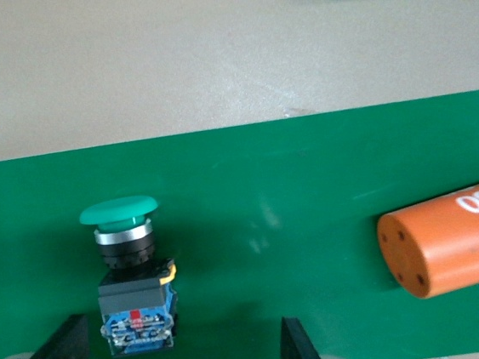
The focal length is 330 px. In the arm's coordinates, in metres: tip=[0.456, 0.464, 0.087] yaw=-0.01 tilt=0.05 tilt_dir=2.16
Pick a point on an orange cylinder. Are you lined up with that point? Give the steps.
Orange cylinder: at (429, 238)
Going straight down, the gripper lands at: (190, 308)
Error right in the image ≈ 0.112 m
Error up in the image ≈ 0.045 m
Image right, in the arm's axes = (cos(yaw), sin(yaw)) = (cos(-0.01), sin(-0.01)) = (1.000, -0.010)
Image up, in the arm's axes = (-sin(yaw), cos(yaw)) = (0.010, 1.000)
Move = error right * image right + error up * image up = 0.112 * (1.000, -0.010) + 0.045 * (0.010, 1.000) = (0.112, 0.044) m
Target = tip + move = (0.456, 0.464) + (0.112, 0.044) = (0.568, 0.508) m
Length of the move = sqrt(0.112^2 + 0.044^2) = 0.120 m
Lined up (within 0.02 m)? 0.120 >= 0.02, so no
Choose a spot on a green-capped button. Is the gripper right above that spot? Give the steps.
Green-capped button: at (120, 214)
Going straight down, the gripper lands at: (190, 308)
Error right in the image ≈ -0.032 m
Error up in the image ≈ 0.056 m
Image right, in the arm's axes = (cos(yaw), sin(yaw)) = (cos(-0.01), sin(-0.01)) = (1.000, -0.010)
Image up, in the arm's axes = (-sin(yaw), cos(yaw)) = (0.010, 1.000)
Move = error right * image right + error up * image up = -0.032 * (1.000, -0.010) + 0.056 * (0.010, 1.000) = (-0.031, 0.056) m
Target = tip + move = (0.456, 0.464) + (-0.031, 0.056) = (0.425, 0.520) m
Length of the move = sqrt((-0.031)^2 + 0.056^2) = 0.064 m
Lined up (within 0.02 m)? 0.064 >= 0.02, so no
